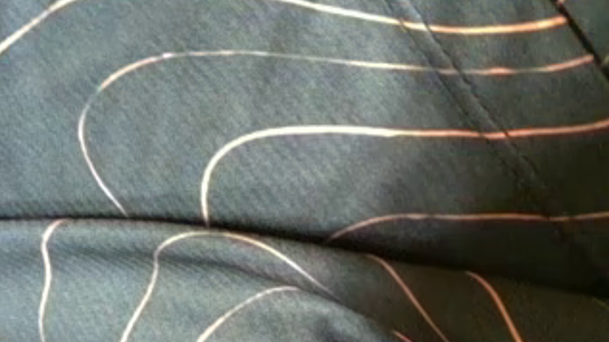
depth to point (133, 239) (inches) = 5.0
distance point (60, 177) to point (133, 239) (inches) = 0.8
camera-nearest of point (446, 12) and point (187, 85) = point (446, 12)
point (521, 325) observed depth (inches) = 3.6
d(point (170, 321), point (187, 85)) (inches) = 1.8
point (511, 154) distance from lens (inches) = 3.6
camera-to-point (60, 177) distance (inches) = 5.3
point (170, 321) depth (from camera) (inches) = 5.0
